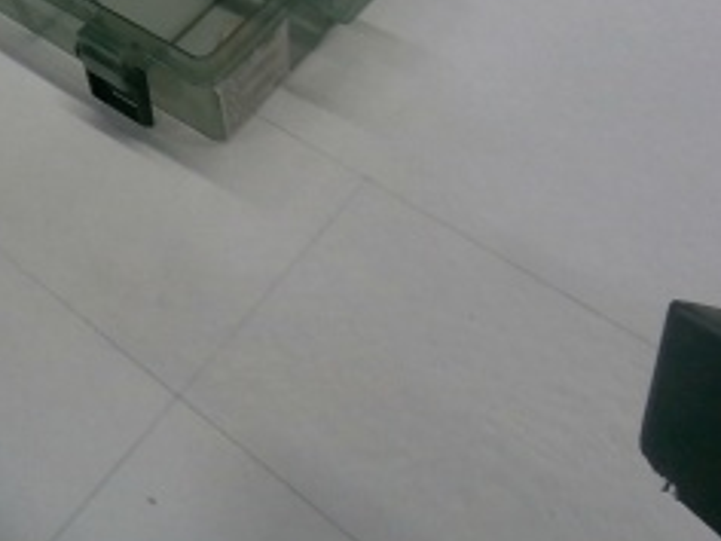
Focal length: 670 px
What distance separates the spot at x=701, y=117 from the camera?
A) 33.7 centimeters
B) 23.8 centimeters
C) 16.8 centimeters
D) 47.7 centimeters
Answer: B)
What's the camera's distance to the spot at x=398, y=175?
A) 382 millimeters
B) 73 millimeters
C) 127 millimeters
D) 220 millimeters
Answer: D)
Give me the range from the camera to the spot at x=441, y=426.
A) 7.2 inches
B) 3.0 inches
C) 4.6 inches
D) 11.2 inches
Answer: A)
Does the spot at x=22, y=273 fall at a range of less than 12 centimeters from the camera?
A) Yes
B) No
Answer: B)
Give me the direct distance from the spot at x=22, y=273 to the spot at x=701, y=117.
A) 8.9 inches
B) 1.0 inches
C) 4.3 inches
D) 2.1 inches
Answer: A)
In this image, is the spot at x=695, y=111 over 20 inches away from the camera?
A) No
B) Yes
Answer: A)
